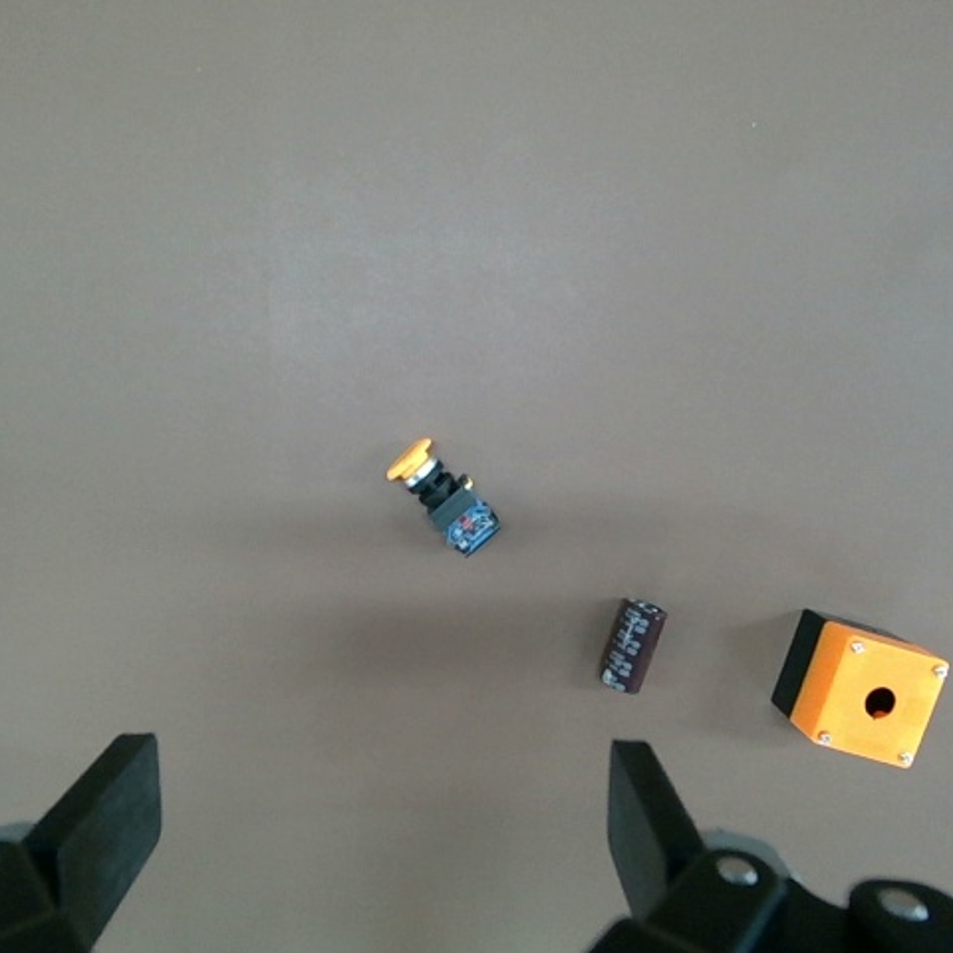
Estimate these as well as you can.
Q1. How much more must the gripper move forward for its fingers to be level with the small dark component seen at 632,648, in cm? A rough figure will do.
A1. 36 cm

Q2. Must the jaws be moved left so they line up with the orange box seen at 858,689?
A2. No

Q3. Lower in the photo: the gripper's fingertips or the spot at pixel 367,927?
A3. The spot at pixel 367,927

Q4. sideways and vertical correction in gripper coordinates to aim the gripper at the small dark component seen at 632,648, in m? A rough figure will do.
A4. Right 0.15 m, then down 0.10 m

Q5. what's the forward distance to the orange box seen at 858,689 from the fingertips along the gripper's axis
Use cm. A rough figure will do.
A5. 32 cm

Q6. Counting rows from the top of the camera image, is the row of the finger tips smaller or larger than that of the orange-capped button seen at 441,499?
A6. Larger

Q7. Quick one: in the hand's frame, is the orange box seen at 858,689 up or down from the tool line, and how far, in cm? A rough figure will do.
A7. Down 12 cm

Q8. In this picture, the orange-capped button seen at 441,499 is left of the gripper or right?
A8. Right

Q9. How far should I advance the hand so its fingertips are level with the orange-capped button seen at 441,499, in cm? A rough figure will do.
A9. 36 cm

